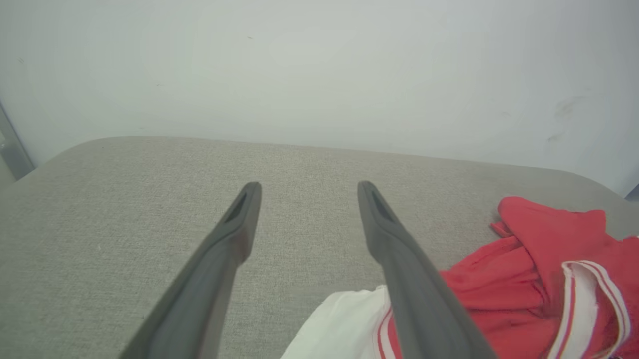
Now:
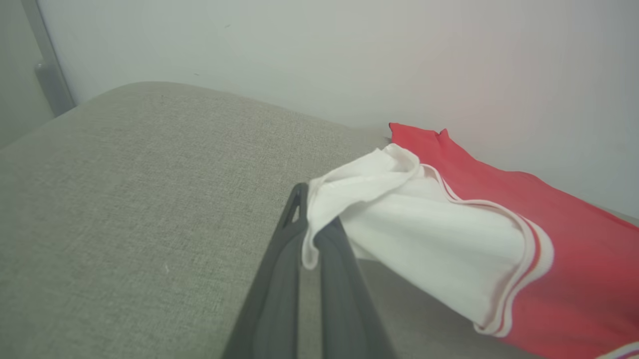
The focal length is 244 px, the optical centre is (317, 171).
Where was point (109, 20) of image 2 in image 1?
[53, 97]
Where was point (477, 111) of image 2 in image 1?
[369, 112]
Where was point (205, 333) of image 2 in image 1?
[124, 276]
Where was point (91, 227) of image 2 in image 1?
[48, 235]
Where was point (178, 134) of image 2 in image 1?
[112, 171]
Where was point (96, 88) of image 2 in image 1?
[49, 156]
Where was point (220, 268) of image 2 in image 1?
[137, 242]
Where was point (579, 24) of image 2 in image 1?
[417, 33]
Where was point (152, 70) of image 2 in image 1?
[97, 131]
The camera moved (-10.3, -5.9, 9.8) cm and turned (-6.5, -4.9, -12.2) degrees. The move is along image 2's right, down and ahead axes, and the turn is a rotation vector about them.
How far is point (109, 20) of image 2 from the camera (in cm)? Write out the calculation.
Same point in image 1: (53, 97)
Lens distortion: too large to triangulate
Depth by eye ≈ 46.6 cm
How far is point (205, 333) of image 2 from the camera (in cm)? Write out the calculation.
Same point in image 1: (124, 276)
Lens distortion: too large to triangulate
Depth by eye ≈ 13.4 cm
